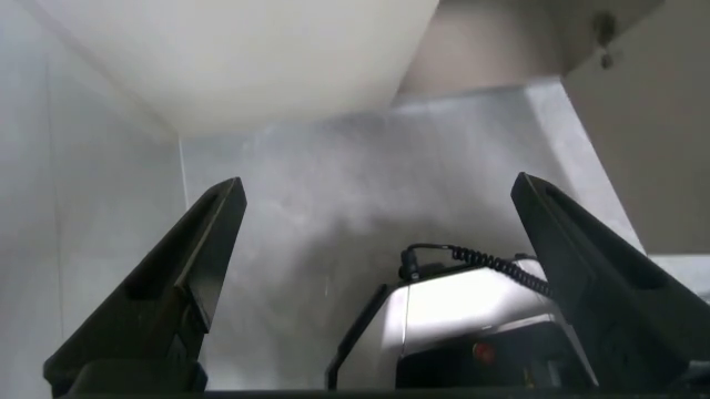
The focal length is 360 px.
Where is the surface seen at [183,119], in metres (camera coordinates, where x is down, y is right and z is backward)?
(-0.129, -0.255, -0.548)

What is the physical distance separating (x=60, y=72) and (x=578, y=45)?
84.1 cm

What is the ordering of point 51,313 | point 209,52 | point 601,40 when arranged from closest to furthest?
point 51,313 → point 209,52 → point 601,40

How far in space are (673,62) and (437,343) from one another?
56.9 centimetres

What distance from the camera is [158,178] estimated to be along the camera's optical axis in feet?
2.050

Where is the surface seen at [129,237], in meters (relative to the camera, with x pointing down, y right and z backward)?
(0.047, -0.313, -0.508)

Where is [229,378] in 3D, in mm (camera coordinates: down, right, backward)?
(336, -237, -695)

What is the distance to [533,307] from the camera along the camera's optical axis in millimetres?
538

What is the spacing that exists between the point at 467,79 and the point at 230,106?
0.435 metres

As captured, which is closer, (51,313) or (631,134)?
(51,313)

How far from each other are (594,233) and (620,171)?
0.770m

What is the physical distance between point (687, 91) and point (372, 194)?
551 mm

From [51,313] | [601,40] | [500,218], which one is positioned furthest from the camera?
[500,218]

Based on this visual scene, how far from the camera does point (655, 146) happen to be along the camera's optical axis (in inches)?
24.85

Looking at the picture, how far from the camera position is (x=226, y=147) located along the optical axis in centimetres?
74.7

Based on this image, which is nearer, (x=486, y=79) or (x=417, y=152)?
(x=486, y=79)

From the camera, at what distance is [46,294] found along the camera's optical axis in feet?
1.118

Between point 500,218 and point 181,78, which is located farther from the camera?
point 500,218

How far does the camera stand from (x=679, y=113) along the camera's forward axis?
1.893 feet

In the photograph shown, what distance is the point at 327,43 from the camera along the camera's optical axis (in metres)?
0.434

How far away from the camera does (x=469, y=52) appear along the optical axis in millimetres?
697

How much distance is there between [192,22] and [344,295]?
55.4cm

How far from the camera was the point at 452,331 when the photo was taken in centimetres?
54.0
